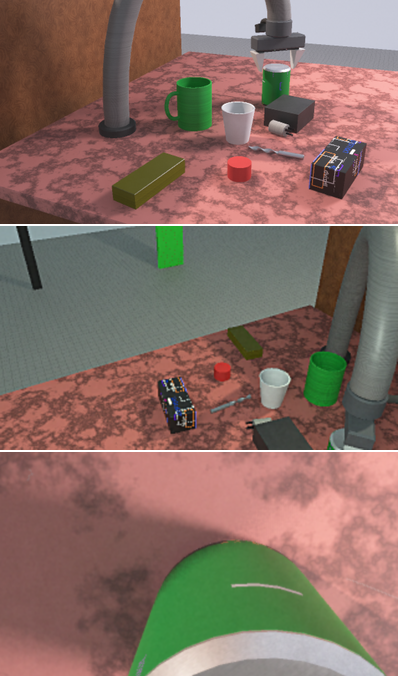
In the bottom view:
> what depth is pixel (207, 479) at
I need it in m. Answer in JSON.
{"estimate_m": 0.185}
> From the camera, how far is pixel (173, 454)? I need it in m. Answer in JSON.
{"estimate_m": 0.183}
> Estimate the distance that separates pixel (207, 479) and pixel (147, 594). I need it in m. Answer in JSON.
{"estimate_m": 0.059}
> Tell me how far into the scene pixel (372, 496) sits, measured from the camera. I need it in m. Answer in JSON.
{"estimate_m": 0.185}
